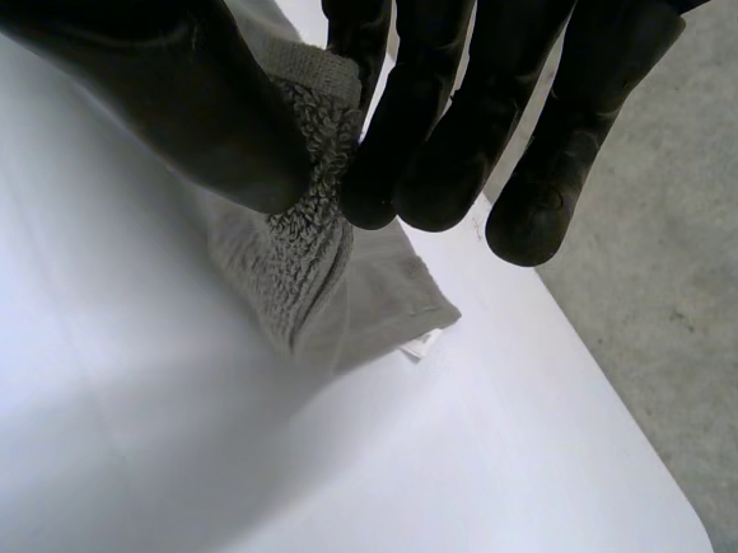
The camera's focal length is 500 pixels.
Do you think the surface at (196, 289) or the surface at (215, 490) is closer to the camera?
surface at (215, 490)

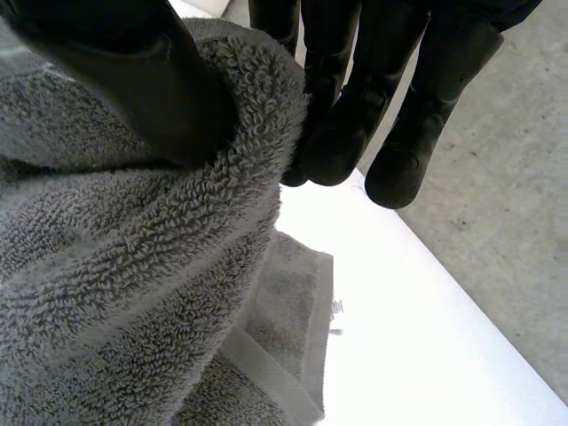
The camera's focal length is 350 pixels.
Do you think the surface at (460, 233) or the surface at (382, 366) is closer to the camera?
surface at (382, 366)

